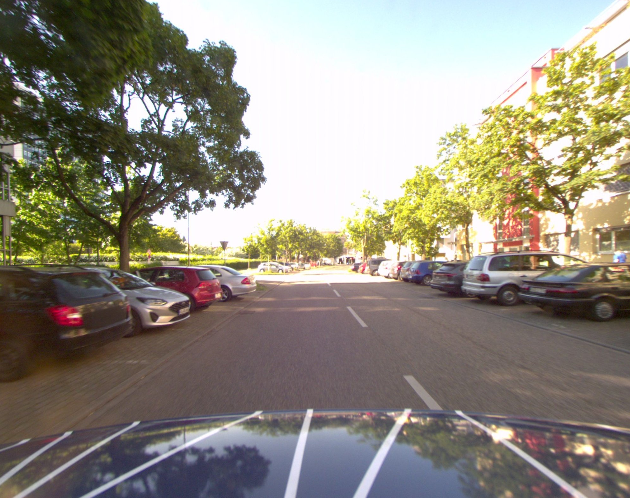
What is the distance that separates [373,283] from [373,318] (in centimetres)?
1217

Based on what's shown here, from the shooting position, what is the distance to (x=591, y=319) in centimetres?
665

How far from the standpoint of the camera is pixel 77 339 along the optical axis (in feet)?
12.7

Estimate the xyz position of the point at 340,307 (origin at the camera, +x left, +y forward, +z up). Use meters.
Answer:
(-0.88, 10.16, -2.09)

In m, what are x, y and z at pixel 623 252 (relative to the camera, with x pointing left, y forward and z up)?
(-17.60, 16.80, -0.20)

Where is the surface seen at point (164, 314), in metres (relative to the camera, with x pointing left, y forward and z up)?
(3.22, 6.05, -1.40)

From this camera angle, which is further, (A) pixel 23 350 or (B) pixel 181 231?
(B) pixel 181 231

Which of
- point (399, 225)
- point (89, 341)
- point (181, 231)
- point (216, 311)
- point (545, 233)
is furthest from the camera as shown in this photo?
point (181, 231)

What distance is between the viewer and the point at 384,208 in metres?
45.3

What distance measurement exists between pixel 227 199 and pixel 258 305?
30.0 feet

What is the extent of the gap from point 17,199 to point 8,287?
86.4ft

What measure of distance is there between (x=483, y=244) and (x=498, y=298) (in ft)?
79.1

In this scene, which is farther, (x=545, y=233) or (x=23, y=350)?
(x=545, y=233)

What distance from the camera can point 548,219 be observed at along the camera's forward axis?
21836 mm

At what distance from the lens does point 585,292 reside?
6.62 metres

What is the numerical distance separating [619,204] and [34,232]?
3758cm

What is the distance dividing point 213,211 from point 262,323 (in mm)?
12698

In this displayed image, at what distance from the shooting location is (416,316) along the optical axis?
336 inches

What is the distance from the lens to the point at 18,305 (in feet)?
12.1

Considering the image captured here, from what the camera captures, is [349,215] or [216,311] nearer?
[216,311]

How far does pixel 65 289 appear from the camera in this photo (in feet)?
13.7

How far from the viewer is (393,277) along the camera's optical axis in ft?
74.1

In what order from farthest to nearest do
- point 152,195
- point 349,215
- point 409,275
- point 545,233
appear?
point 349,215
point 545,233
point 409,275
point 152,195
